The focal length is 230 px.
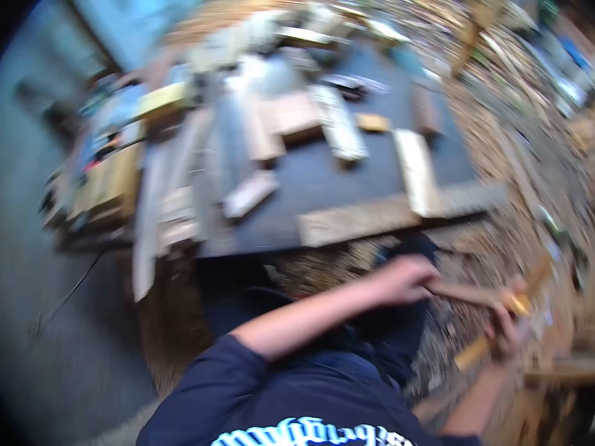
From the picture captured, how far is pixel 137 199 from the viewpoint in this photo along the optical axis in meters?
0.424

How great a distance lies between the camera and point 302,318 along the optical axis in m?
0.300

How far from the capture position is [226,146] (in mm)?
393

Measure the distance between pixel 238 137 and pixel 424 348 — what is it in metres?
1.204

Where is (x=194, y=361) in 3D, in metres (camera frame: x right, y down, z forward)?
(-0.154, 0.200, 0.265)

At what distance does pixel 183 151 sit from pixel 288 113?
0.232 metres

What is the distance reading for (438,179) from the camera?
0.322 m

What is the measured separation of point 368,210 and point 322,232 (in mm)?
78

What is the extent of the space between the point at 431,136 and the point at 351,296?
32.1 centimetres

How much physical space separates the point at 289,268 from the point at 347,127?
0.708 m

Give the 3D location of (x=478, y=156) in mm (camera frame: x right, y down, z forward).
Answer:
(1101, -418, 1036)

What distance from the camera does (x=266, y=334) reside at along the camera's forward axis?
28.4 centimetres

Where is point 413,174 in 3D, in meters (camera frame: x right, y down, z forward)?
(0.185, -0.080, 0.329)

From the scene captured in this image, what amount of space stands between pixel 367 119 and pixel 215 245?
344mm

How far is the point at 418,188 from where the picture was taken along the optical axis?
317 millimetres

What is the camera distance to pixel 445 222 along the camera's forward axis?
3.232 ft

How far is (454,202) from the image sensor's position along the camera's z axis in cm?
30.9

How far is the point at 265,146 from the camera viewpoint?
1.224 feet
